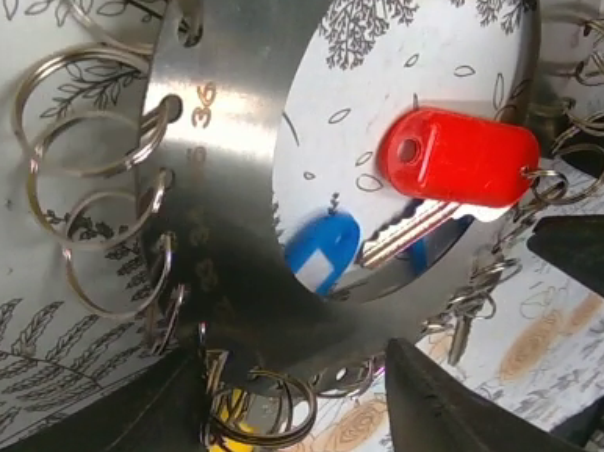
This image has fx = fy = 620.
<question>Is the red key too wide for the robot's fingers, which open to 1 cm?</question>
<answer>yes</answer>
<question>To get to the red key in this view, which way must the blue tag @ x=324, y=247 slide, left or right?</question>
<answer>right</answer>
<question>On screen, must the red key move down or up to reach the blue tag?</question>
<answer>down</answer>
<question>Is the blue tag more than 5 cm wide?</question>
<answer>no</answer>
